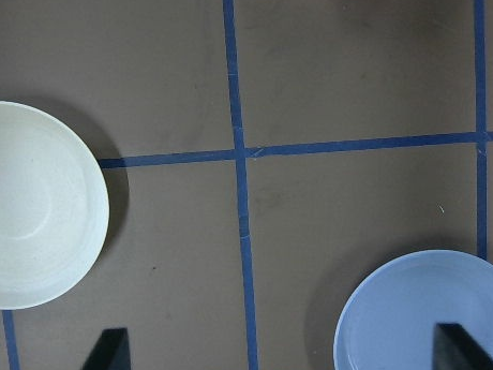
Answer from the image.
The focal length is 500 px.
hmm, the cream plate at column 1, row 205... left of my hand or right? left
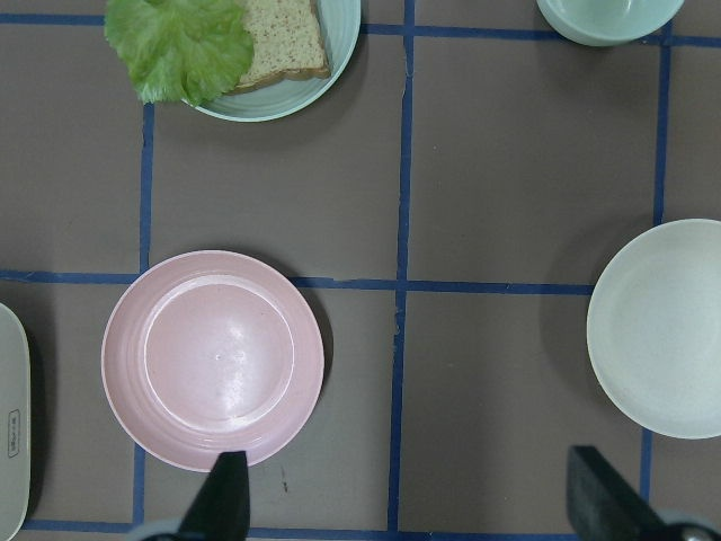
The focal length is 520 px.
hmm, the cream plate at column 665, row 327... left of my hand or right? right
